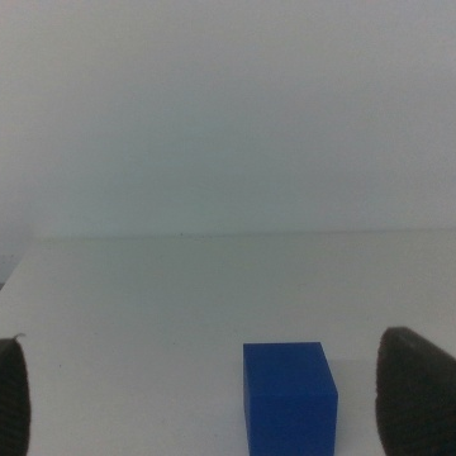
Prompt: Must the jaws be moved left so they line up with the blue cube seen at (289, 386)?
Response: no

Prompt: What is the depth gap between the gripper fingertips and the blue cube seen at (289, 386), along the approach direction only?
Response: 0.17 m

